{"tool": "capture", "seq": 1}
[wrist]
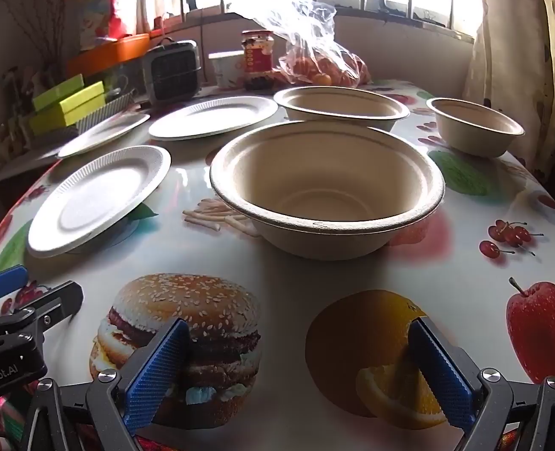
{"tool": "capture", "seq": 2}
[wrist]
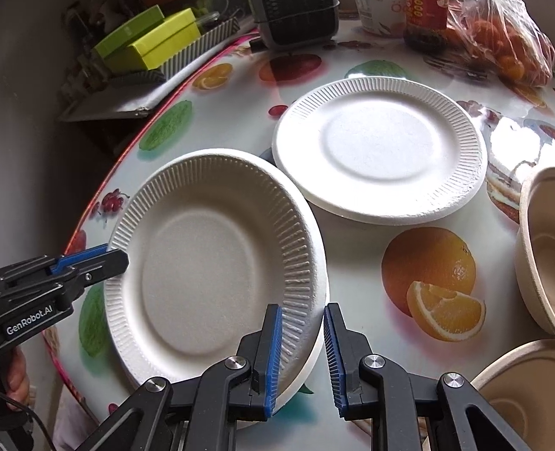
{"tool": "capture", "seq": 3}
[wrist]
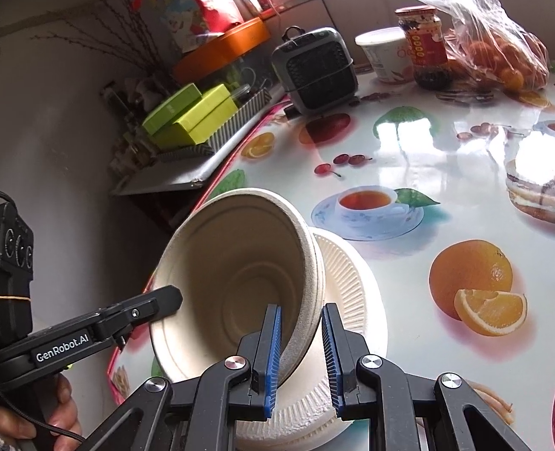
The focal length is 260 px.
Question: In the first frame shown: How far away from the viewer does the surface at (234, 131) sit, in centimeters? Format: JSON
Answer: {"result_cm": 30.5}

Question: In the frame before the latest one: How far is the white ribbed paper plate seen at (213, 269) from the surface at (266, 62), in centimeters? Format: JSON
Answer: {"result_cm": 31.0}

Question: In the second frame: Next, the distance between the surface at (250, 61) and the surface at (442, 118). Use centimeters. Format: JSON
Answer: {"result_cm": 28.8}

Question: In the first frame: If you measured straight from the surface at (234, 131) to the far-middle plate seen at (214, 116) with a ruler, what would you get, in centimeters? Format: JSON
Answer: {"result_cm": 7.3}

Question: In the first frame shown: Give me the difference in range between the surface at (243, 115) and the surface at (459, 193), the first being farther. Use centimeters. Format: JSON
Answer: {"result_cm": 14.6}

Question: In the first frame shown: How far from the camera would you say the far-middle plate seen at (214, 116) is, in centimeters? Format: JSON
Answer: {"result_cm": 35.0}

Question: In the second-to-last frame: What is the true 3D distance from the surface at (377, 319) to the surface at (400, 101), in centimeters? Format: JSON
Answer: {"result_cm": 19.9}

